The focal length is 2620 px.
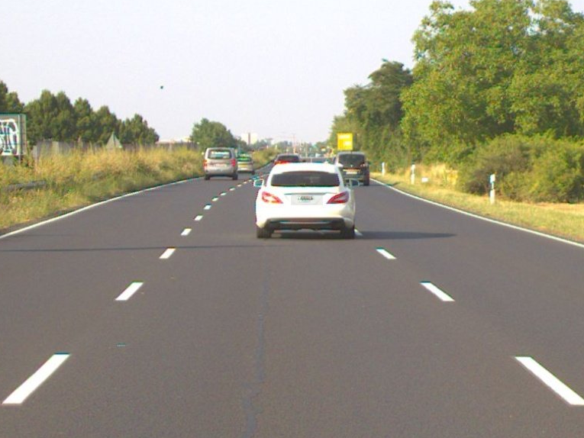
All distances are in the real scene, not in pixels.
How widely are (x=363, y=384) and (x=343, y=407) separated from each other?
1.67 m

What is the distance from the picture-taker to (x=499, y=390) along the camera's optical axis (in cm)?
1751

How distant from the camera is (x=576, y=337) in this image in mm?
22639

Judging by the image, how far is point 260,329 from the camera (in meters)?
23.6

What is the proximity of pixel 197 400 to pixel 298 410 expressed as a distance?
1.19 metres

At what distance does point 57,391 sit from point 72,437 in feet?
9.27

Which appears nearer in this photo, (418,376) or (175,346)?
(418,376)

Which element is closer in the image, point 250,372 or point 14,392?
point 14,392

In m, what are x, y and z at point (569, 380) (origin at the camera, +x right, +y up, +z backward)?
(1.94, -1.12, -18.20)

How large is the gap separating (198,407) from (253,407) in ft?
1.13

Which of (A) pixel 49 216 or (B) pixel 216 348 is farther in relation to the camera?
(A) pixel 49 216

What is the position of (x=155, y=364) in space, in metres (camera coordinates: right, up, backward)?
(-1.02, -1.08, -19.54)

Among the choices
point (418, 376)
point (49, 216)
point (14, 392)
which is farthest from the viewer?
point (49, 216)

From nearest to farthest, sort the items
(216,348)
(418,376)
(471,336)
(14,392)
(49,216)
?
1. (14,392)
2. (418,376)
3. (216,348)
4. (471,336)
5. (49,216)

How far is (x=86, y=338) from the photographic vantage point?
22282mm

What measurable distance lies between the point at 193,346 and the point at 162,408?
210 inches

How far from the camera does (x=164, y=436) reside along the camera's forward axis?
14.6 meters

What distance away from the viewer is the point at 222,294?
29.3m

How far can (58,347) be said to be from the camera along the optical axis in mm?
21153

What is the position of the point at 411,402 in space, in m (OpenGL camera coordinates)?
(0.76, -1.16, -16.69)

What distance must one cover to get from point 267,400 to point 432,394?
1.06 m

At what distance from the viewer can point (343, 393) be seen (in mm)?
17052

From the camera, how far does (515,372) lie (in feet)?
62.1
